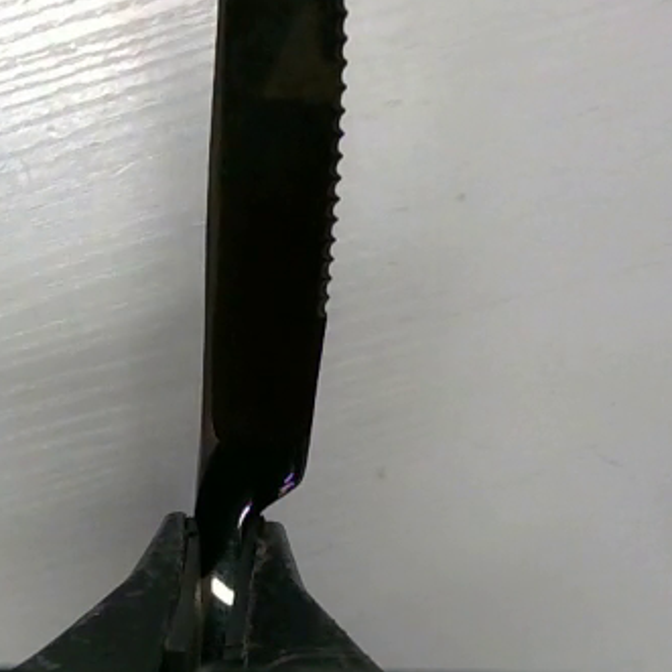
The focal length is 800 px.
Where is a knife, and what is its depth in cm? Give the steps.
Position in the image: (275, 218)
Edge pixels: (208, 226), (331, 231)
Span in the image = √((331 - 208)² + (231 - 226)²) = 123 px
True span ≈ 1.7 cm
Distance = focal length × true span / span in the image = 800 × 1.7 / 123 = 11.1 cm
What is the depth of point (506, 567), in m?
0.226
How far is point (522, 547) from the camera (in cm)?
22.5
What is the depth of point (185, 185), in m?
0.181
